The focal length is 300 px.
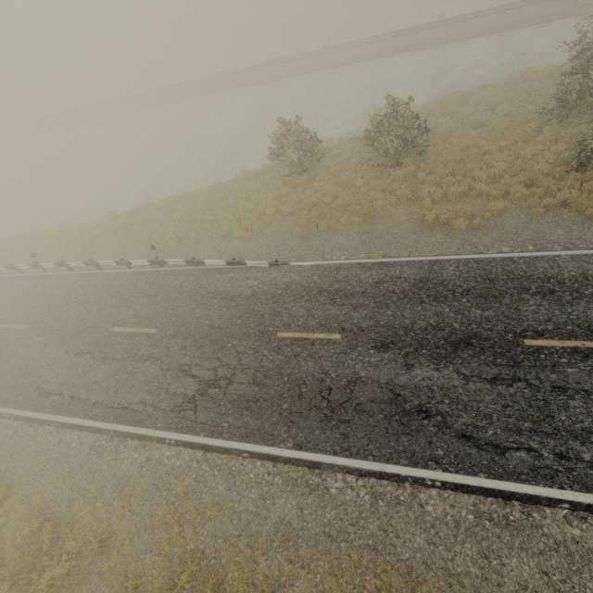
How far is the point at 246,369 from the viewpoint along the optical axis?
987 cm

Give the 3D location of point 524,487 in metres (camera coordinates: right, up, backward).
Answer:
(5.02, -4.21, -6.52)

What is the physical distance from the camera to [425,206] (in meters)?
13.0

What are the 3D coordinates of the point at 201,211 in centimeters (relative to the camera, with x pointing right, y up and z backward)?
(-563, 503, -1758)

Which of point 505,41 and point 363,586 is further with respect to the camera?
point 505,41

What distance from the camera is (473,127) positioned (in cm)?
1622

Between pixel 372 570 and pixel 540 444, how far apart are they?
476cm

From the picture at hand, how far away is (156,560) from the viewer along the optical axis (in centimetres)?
723

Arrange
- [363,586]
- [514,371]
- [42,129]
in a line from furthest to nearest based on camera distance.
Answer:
[42,129], [514,371], [363,586]

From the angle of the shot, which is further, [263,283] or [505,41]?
[505,41]

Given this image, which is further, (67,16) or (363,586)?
(67,16)

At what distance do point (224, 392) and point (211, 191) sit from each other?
45.0ft

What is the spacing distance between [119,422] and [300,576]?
711 centimetres

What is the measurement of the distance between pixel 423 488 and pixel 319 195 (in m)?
13.2

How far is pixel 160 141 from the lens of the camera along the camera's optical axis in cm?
2958

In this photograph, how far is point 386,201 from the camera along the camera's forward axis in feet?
46.0

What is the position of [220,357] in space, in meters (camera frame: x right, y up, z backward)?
(-2.68, -2.13, -10.41)

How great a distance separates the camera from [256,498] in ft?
25.3

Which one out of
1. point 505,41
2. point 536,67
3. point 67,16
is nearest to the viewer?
point 536,67
